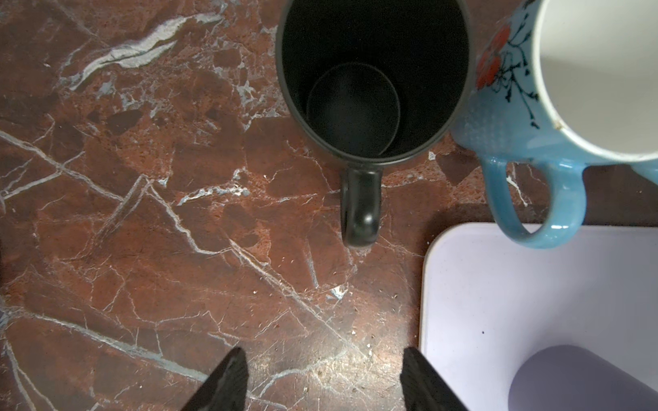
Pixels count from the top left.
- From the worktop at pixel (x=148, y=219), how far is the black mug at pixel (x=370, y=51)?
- 19.9 centimeters
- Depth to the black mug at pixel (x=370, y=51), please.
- 18.2 centimeters
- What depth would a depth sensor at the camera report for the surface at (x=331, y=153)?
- 11.2 centimeters
